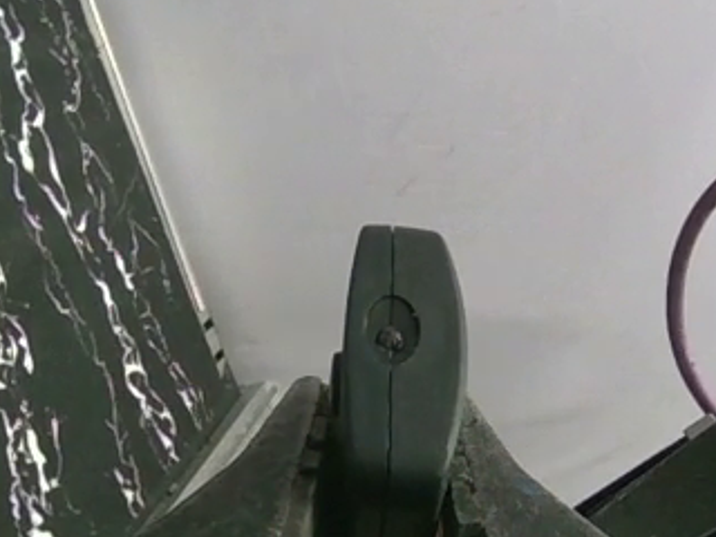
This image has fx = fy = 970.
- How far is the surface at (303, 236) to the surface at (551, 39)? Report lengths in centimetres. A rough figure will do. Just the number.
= 26
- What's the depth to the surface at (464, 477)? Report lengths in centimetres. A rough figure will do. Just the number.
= 10
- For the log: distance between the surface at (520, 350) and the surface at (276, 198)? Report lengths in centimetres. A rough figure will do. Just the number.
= 24
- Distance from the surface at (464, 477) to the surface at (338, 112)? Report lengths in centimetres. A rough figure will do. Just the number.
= 70
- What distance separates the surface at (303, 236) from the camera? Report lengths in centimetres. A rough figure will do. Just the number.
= 83
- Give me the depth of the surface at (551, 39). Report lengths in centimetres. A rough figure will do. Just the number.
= 72
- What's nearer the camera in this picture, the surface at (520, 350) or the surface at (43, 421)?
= surface at (43, 421)
